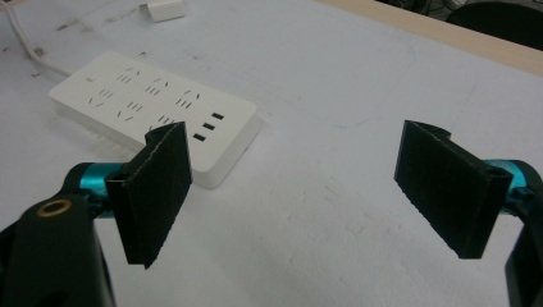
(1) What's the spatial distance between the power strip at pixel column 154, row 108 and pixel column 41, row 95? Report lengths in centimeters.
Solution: 17.9 centimeters
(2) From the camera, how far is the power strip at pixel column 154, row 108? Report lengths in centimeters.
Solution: 26.8 centimeters
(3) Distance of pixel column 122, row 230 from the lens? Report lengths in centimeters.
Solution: 7.4 centimeters
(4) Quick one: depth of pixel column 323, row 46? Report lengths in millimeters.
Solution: 360 millimeters
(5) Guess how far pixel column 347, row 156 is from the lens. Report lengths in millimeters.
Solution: 258 millimeters
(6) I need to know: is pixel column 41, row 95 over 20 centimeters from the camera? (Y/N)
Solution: Y
